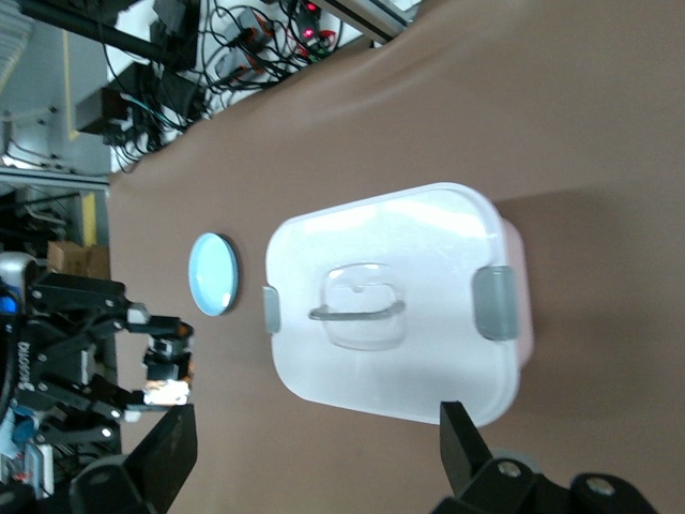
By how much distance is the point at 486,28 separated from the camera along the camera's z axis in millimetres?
522

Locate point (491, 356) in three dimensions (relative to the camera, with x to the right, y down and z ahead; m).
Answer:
(0.130, 0.086, 0.367)

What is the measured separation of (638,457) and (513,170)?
337 millimetres

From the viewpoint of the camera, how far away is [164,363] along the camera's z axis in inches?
15.37

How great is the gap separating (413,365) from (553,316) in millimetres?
184

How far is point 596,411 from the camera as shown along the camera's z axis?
1.468ft

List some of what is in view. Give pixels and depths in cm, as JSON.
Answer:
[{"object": "switch", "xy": [169, 369], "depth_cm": 39.1}]

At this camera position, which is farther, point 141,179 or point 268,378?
point 141,179

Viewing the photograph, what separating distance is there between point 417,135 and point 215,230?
21.65 inches

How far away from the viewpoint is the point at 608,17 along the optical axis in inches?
17.12

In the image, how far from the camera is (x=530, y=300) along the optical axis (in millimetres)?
492

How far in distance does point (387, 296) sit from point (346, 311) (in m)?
0.06

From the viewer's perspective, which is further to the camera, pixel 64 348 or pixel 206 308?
pixel 206 308

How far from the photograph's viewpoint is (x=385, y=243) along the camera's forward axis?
44.4cm

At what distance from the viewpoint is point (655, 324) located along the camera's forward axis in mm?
412

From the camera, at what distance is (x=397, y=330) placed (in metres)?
0.44

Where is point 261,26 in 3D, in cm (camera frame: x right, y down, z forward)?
(-16.4, -45.7, 80.8)

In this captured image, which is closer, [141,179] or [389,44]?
[389,44]
